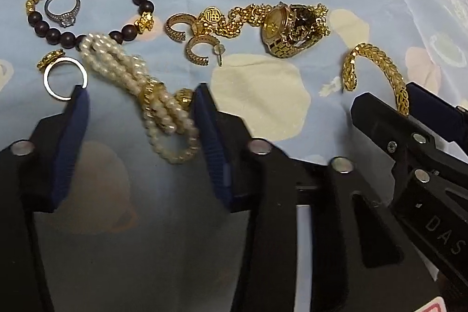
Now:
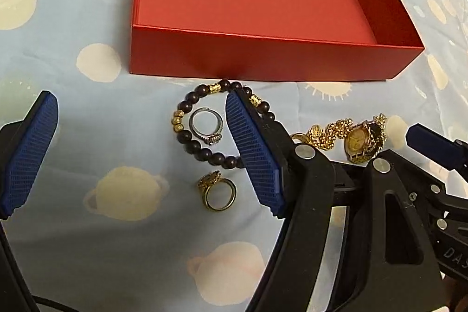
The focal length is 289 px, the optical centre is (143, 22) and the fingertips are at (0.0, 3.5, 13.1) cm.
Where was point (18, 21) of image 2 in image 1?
out of view
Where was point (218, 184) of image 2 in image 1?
[62, 66]
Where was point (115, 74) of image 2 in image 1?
out of view
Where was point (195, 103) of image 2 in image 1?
out of view
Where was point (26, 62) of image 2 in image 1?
out of view
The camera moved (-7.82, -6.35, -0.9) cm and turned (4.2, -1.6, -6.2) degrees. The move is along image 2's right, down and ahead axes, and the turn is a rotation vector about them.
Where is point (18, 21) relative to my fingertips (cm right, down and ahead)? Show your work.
In image 1: out of view, so can't triangulate
Depth by eye ≈ 20.0 cm
Right of the camera ≈ -9.2 cm
Down from the camera ≈ -0.1 cm
Offset = (right, down, depth) − fingertips = (-9.2, -0.1, 20.0) − (0.0, 3.5, 13.1) = (-9.2, -3.6, 6.9) cm
Is that point where the fingertips would close? no
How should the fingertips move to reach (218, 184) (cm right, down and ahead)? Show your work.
In image 1: (62, 66)
Lens distortion: too large to triangulate
Depth by eye ≈ 14.1 cm
Right of the camera ≈ 4.3 cm
Down from the camera ≈ 9.2 cm
Offset = (right, down, depth) − fingertips = (4.3, 9.2, 14.1) − (0.0, 3.5, 13.1) = (4.3, 5.7, 1.0) cm
Is that point where the fingertips would close? no
